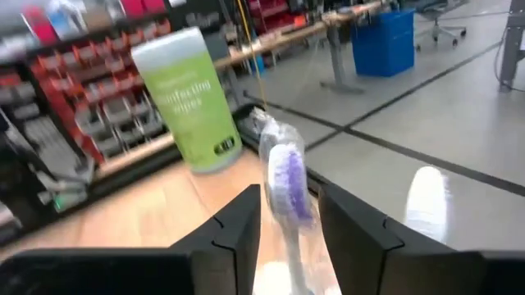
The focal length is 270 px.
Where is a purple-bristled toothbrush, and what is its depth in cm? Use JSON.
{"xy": [287, 169], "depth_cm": 10.8}
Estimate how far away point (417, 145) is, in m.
1.721
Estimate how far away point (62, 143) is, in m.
2.144
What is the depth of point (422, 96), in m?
2.275
